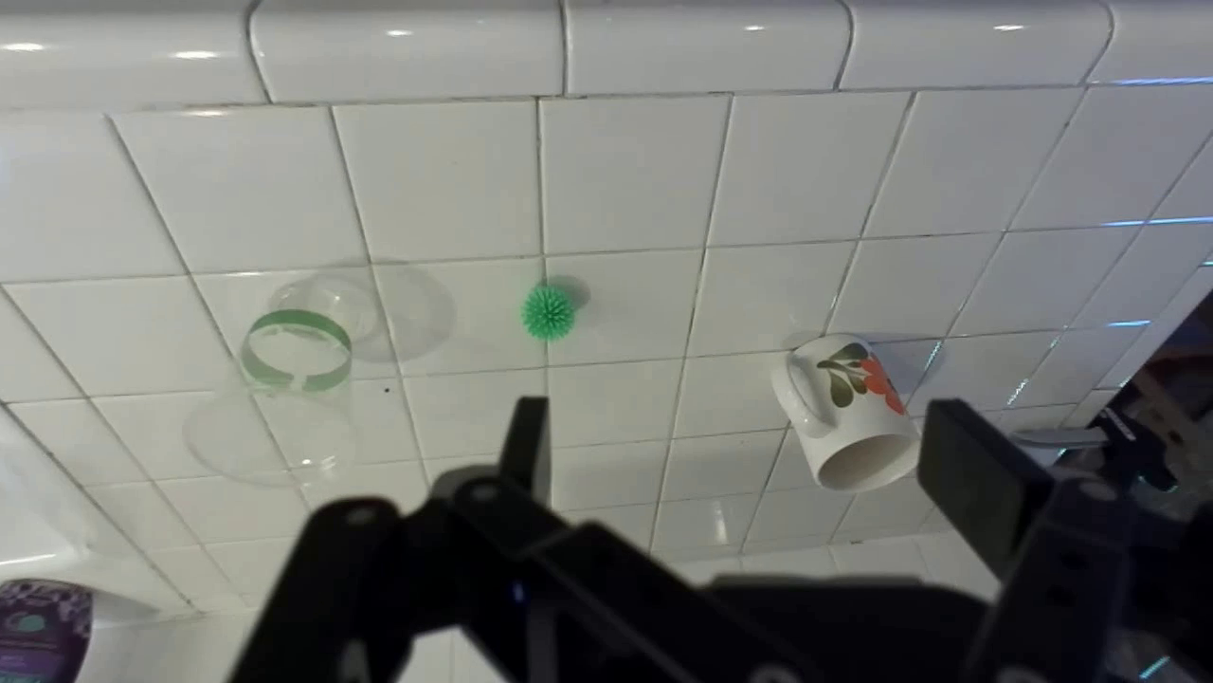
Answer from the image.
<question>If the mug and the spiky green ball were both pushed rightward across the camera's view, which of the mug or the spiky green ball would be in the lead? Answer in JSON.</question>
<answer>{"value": "the mug"}</answer>
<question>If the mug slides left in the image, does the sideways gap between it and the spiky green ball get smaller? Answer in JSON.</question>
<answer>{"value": "yes"}</answer>
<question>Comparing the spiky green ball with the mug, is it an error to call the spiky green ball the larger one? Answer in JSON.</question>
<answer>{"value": "yes"}</answer>
